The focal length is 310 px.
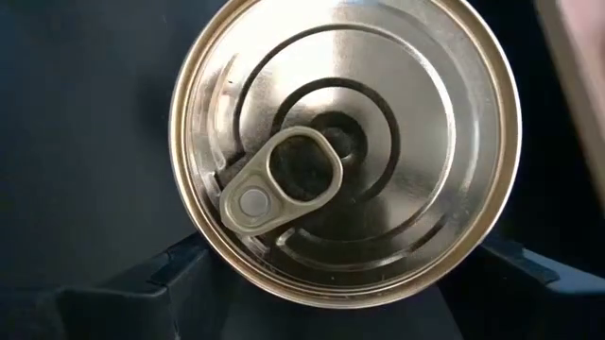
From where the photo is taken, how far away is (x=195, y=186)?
8.0 cm

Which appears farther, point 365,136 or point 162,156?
point 162,156

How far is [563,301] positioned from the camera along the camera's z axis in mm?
53

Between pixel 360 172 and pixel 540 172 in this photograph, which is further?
pixel 540 172

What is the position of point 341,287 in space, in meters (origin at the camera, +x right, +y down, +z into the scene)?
(0.009, 0.031, 0.081)

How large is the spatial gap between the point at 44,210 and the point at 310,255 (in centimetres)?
16.3

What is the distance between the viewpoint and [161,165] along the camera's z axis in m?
0.174

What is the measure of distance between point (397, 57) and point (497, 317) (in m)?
0.069

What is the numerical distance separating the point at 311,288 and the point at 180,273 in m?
0.034

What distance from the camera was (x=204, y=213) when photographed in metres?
0.080

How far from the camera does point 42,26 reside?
0.626ft

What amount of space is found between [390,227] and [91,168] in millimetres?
169

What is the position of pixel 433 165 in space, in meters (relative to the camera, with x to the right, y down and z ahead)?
(0.034, -0.001, 0.084)

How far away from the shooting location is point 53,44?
0.618 feet

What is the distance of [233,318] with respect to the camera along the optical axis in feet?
0.514

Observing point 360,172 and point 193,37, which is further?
point 193,37

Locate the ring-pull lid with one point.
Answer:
[345, 146]

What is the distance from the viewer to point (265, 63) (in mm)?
87
